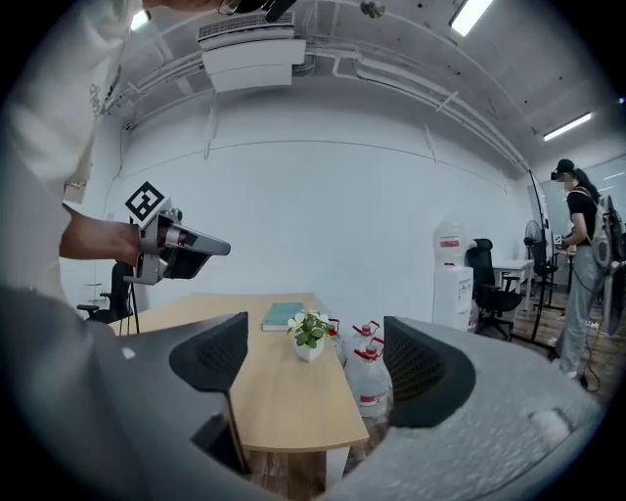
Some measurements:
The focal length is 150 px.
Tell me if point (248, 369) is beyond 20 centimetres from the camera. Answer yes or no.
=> Yes
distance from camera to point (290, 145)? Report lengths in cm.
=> Approx. 117.5 centimetres
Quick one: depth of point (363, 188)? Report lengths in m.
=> Approx. 1.204 metres
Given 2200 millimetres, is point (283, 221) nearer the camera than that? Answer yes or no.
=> Yes
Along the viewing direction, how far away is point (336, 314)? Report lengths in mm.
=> Approx. 1127 millimetres
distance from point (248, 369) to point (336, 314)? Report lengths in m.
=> Approx. 0.925 metres
